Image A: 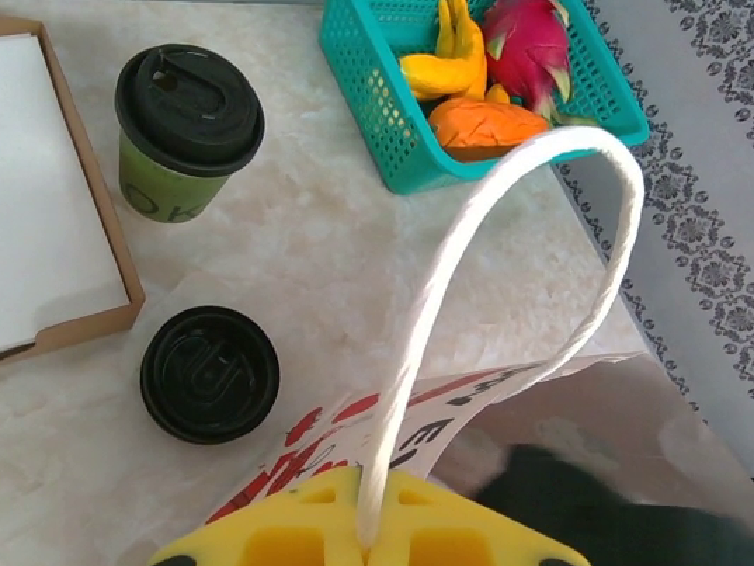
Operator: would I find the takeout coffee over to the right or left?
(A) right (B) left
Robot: B
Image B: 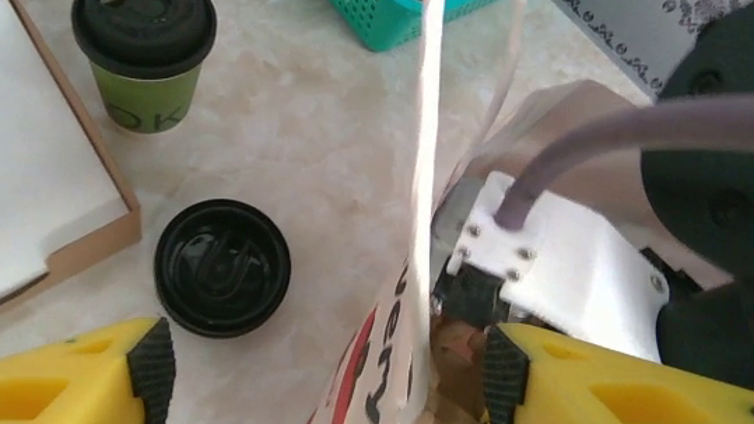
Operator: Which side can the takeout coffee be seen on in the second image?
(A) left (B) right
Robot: A
